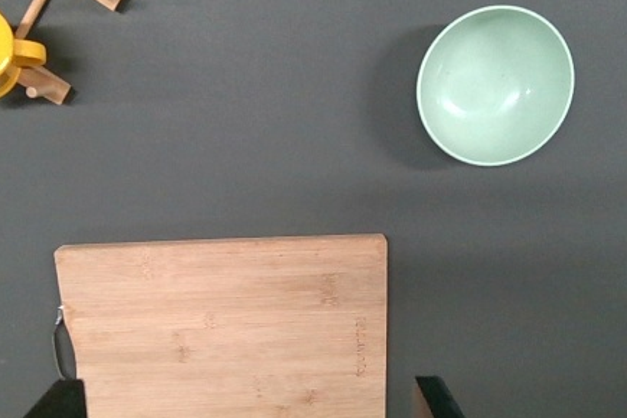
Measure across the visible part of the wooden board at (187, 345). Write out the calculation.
Physical span ≈ 32.3 cm
Edges: (75, 349), (385, 339)
Span in pixels = √((385 − 75)² + (349 − 339)²) = 310 px
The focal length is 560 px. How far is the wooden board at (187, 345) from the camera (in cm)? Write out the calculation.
Distance = focal length × physical span / span in pixels = 560 × 32.3 / 310 = 58.3 cm
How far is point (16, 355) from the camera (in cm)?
59.7
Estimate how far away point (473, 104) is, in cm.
52.3
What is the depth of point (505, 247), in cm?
56.8
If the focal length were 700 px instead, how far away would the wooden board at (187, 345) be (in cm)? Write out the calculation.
Distance = focal length × physical span / span in pixels = 700 × 32.3 / 310 = 72.9 cm
